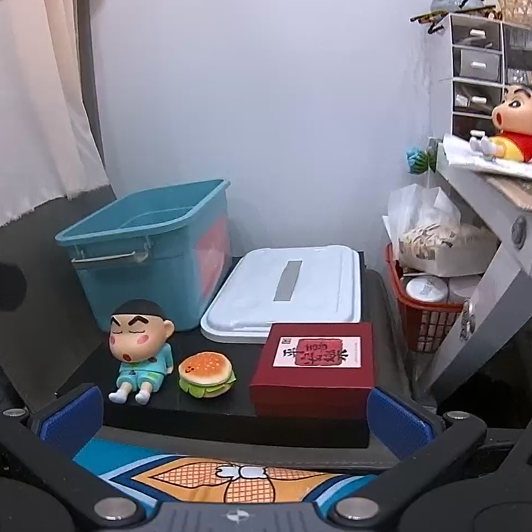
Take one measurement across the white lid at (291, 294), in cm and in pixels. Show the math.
True size ≈ 19.9 cm
Endpoints: (215, 298), (360, 291)
Apparent size = √((360 − 215)² + (298 − 291)²) = 145 px
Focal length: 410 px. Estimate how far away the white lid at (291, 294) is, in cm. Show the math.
Distance from the camera = focal length × true size ÷ apparent size = 410 × 19.9 ÷ 145 = 56.3 cm
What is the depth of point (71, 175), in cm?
59.1
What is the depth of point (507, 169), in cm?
26.8
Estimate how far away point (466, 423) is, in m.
0.080
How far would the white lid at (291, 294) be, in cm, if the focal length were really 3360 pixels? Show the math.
Distance from the camera = focal length × true size ÷ apparent size = 3360 × 19.9 ÷ 145 = 461.1 cm
